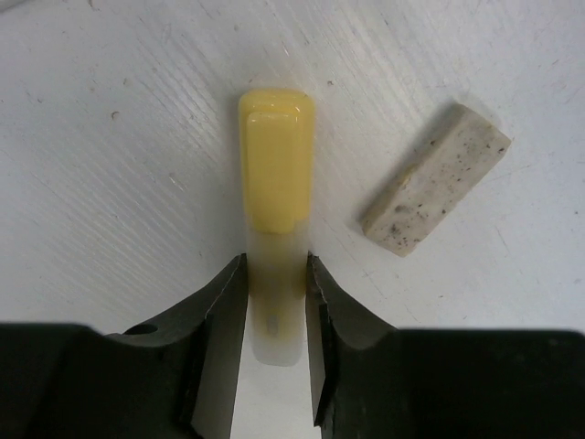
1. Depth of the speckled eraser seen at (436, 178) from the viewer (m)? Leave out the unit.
0.121
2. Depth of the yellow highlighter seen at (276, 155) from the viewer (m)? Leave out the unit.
0.113
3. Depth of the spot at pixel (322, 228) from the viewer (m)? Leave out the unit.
0.141
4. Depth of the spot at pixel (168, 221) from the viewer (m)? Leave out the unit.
0.139
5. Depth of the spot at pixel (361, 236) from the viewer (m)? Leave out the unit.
0.143
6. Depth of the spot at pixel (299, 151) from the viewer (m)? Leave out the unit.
0.113
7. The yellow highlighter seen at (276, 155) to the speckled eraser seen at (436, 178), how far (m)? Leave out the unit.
0.055
